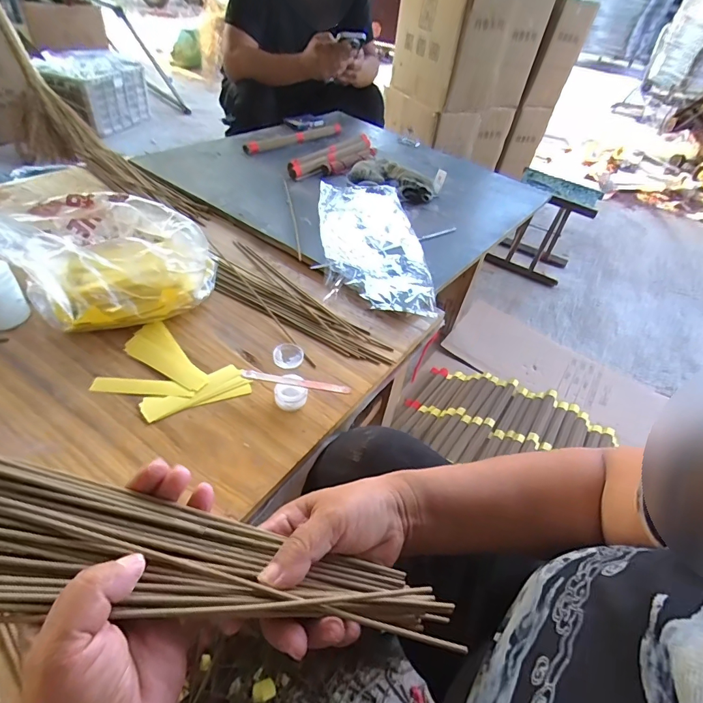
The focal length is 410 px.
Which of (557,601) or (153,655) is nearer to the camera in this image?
(153,655)

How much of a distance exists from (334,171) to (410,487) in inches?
31.67

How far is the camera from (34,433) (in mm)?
398

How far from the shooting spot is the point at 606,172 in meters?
2.34

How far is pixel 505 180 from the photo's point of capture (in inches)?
40.32

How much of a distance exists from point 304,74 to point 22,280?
98.1 centimetres

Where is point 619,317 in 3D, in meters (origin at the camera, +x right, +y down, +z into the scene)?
(0.953, -0.120, 1.471)

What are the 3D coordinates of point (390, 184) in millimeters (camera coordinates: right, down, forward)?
(80, -346, 857)

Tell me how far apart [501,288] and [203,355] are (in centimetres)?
124.2

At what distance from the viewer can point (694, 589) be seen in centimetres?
16.8

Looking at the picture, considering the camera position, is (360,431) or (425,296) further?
(425,296)

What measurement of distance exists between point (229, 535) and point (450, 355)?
1.00m

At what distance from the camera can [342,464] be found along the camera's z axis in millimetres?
405

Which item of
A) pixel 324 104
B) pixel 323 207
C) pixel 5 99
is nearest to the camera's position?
pixel 323 207

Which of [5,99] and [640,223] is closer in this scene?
[5,99]

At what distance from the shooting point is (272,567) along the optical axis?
231 mm

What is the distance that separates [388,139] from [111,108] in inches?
66.20

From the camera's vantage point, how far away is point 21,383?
1.459ft

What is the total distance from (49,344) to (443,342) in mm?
952

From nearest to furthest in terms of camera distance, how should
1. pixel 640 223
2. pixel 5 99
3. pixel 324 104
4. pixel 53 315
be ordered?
pixel 53 315
pixel 324 104
pixel 5 99
pixel 640 223

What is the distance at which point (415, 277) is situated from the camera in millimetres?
650

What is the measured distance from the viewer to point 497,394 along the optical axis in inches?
37.38

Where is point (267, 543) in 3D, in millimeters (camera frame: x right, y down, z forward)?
(-50, 116, 248)
